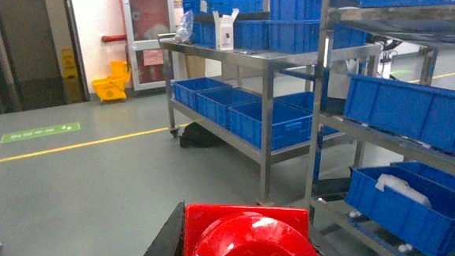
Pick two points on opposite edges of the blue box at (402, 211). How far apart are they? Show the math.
True span ≈ 25.9 cm
Opposite edges: (393, 233), (419, 176)
Span in pixels = √((419 - 393)² + (233 - 176)²) = 63 px
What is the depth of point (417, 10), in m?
0.940
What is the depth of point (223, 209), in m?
0.082
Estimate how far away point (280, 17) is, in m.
1.791
